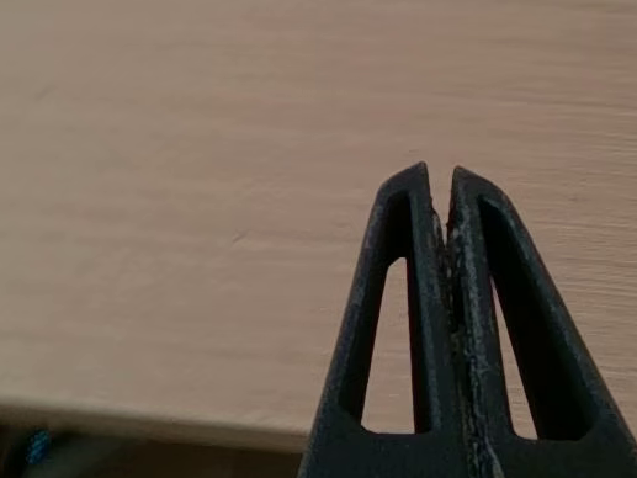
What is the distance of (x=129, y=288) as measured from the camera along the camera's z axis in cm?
30.8

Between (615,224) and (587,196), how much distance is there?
1.5 centimetres

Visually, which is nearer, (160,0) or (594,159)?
(594,159)

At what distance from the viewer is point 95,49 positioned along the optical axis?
1.153 ft

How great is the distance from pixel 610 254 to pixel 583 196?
2.5cm

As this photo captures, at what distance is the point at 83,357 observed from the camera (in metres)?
0.300

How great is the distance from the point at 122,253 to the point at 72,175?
4.2cm

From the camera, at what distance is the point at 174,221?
1.037 feet

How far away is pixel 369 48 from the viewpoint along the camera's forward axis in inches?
13.29

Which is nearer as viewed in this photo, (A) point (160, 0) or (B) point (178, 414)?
(B) point (178, 414)

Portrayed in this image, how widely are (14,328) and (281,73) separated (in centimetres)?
14.4

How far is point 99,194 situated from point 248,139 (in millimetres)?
62

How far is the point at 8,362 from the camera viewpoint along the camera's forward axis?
0.302 metres

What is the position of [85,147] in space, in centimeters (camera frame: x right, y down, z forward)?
(-9.4, -3.7, 33.3)

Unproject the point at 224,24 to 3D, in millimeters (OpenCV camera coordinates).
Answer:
(-40, -93, 350)

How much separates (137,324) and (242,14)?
14.2 centimetres

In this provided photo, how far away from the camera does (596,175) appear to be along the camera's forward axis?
0.302 meters

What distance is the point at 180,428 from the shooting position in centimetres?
28.5

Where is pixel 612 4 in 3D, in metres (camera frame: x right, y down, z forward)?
(0.125, -0.099, 0.332)

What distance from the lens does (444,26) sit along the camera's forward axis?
1.106 ft
